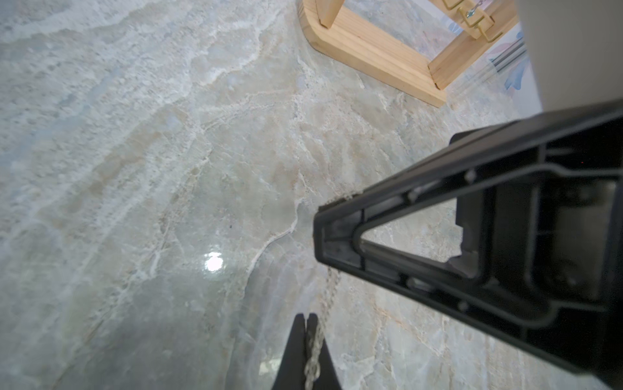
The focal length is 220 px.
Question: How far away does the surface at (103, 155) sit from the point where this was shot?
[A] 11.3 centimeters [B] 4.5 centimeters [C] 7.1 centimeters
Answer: A

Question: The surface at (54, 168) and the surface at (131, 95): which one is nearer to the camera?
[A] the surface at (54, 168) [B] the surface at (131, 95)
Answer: A

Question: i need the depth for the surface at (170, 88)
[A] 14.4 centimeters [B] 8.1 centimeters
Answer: A

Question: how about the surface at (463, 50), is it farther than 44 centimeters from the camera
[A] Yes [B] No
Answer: B

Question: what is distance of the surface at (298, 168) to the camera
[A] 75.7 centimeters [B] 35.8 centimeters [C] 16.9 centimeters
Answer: C

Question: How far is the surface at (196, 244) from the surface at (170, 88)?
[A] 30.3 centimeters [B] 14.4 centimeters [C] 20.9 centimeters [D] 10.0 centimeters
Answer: D

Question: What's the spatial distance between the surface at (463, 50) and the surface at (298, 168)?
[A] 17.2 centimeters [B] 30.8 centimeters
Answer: B

